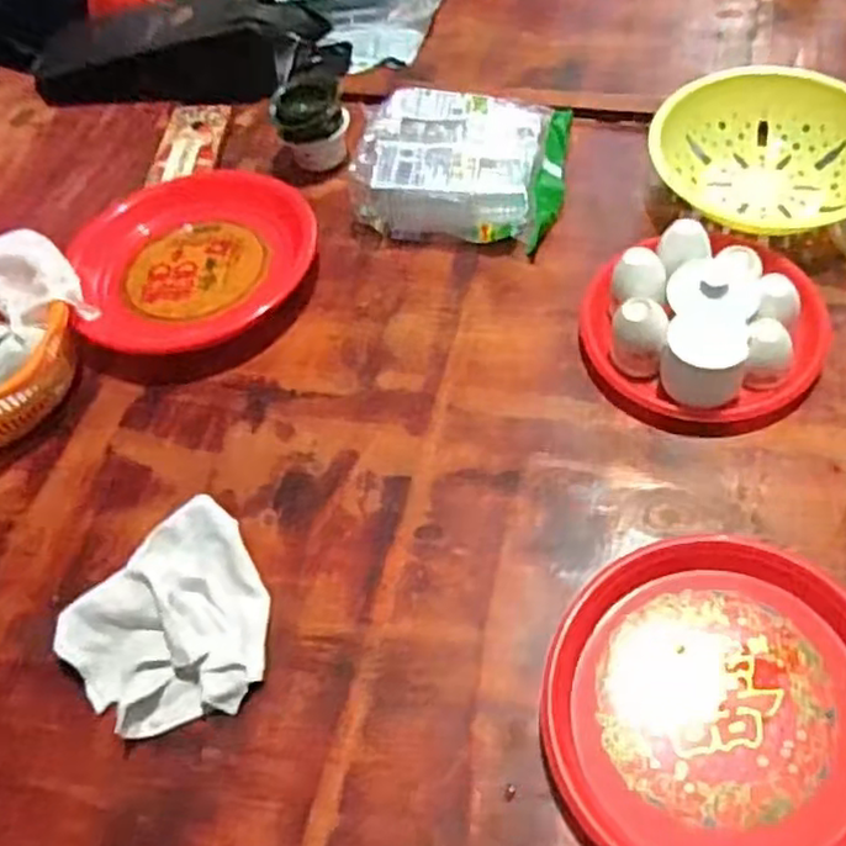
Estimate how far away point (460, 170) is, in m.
0.871
